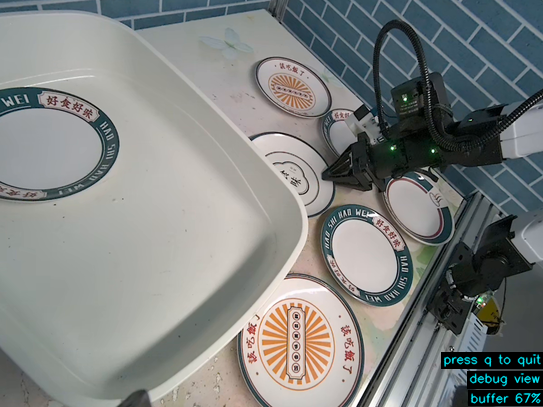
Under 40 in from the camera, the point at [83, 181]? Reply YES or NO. YES
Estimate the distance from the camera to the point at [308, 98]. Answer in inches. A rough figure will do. 28
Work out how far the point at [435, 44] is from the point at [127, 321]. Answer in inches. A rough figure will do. 30
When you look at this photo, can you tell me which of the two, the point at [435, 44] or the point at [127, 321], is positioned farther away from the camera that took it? point at [435, 44]
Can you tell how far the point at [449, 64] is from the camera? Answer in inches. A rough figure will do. 26
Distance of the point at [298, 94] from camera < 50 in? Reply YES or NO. YES
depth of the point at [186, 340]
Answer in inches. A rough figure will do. 14
